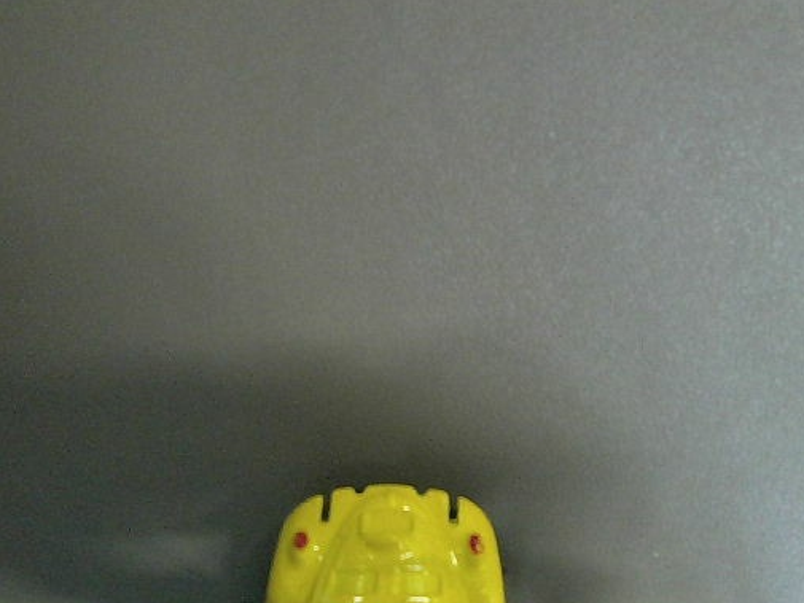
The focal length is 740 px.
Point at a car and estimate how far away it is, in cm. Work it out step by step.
Position in the image: (384, 594)
Endpoints: (266, 595), (503, 595)
Span in the image = 503 - 266 = 237 px
Real span: about 4.5 cm
Depth = focal length * real span / span in the image = 740 * 4.5 / 237 = 14.1 cm
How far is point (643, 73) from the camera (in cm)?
12.6
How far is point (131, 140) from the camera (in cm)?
12.8
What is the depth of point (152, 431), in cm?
14.8
